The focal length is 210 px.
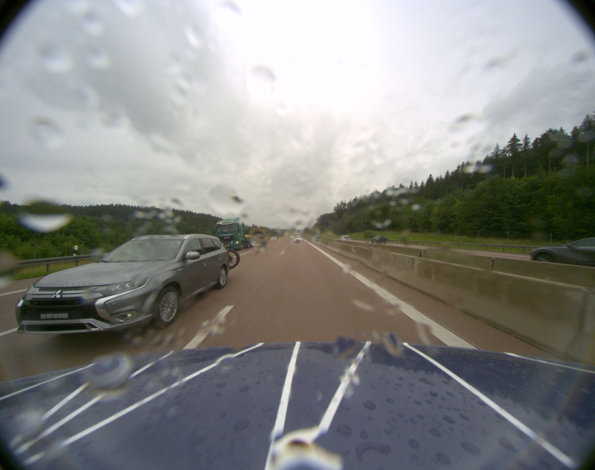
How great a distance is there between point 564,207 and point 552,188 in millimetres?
3500

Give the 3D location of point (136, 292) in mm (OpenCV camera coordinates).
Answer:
(-2562, 875, 3295)

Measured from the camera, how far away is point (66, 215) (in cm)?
2934

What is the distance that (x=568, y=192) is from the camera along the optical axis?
28505mm

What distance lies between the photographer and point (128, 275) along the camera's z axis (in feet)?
11.4

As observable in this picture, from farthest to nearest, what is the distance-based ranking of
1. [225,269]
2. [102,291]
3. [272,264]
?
[272,264] > [225,269] > [102,291]

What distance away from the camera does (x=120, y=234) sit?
7909cm

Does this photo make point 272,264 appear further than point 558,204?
No

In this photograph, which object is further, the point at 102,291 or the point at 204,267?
the point at 204,267

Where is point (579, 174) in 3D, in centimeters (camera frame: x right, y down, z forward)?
(3722, -828, 2772)

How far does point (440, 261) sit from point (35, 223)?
1612 inches

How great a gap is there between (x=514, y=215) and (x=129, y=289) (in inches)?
1975

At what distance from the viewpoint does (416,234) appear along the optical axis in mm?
53642

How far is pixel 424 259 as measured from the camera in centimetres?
910

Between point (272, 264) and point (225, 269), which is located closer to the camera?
point (225, 269)

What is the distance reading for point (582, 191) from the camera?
27297mm

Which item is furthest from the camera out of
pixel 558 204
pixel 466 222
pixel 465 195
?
pixel 465 195

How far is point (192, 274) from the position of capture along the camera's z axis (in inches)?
178

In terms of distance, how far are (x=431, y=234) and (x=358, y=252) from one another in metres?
45.0

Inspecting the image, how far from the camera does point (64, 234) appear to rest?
30.1 m

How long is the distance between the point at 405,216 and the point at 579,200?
132 ft

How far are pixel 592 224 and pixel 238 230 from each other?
42.8 metres

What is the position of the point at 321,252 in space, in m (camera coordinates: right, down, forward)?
(2.04, 1.34, 18.97)
